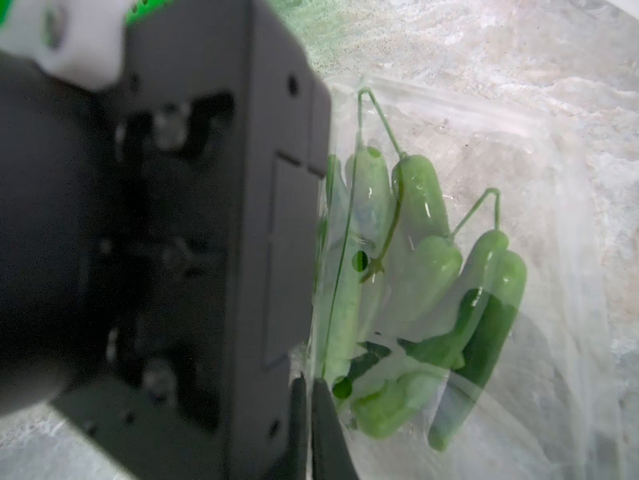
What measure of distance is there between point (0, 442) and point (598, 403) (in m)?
0.333

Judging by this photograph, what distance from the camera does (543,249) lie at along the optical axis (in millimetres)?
194

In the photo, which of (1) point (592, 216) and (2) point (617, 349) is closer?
(2) point (617, 349)

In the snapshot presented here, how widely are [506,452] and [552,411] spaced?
3.9cm

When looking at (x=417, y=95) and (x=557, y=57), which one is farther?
(x=557, y=57)

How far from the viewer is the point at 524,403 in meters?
0.164

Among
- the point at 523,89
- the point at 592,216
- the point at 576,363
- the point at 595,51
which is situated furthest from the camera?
the point at 595,51

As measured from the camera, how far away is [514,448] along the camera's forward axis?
0.157 m

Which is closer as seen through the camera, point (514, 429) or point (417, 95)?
point (514, 429)

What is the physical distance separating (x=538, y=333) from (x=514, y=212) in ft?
0.258

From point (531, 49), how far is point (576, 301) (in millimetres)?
208

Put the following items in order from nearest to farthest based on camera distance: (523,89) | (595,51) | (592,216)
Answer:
(592,216) → (523,89) → (595,51)

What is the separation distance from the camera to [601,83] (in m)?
0.245

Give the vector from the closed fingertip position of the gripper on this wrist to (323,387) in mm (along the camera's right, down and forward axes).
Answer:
(2, -7, -9)

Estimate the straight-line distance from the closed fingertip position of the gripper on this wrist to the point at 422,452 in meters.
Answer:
0.100

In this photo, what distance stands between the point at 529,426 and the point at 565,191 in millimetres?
160

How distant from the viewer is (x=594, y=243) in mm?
200

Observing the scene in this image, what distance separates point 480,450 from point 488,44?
0.961ft

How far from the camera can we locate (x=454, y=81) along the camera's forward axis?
0.738 ft

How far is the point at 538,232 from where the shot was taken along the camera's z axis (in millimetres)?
197

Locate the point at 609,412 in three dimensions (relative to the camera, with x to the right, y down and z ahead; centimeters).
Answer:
(17.9, 9.9, 16.9)

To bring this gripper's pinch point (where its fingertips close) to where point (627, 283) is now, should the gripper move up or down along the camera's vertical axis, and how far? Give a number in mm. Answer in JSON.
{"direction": "up", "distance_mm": 22}

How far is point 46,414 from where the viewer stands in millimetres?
135

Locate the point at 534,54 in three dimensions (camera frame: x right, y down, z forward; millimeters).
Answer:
(193, -155, 244)

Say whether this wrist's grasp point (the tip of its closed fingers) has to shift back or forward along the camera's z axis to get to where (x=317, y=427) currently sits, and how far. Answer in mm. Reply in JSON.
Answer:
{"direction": "back", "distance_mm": 25}

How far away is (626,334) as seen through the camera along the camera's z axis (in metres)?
0.184

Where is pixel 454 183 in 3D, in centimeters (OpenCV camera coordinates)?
(9.9, -3.9, 19.9)
